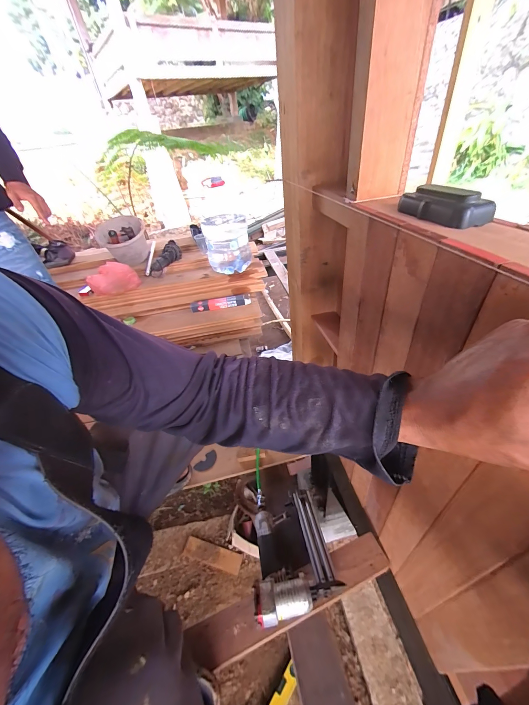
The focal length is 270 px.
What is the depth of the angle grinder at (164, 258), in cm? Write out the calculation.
Endpoints: (178, 246), (149, 275)
Physical size: about 24.6 cm
Apparent size = sqrt((178 - 149)^2 + (275 - 246)^2) = 41 px
Distance from the camera = focal length * physical size / apparent size = 270 * 24.6 / 41 = 162.0 cm
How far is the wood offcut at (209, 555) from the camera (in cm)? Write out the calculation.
Endpoints: (185, 545), (240, 566)
Physical size: about 29.3 cm
Apparent size = sqrt((240 - 185)^2 + (566 - 545)^2) = 59 px
Distance from the camera = focal length * physical size / apparent size = 270 * 29.3 / 59 = 134.1 cm
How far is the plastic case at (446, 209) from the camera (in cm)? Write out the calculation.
Endpoints: (399, 198), (494, 215)
Physical size: about 11.1 cm
Apparent size = sqrt((494 - 399)^2 + (215 - 198)^2) = 97 px
Distance from the camera = focal length * physical size / apparent size = 270 * 11.1 / 97 = 30.9 cm
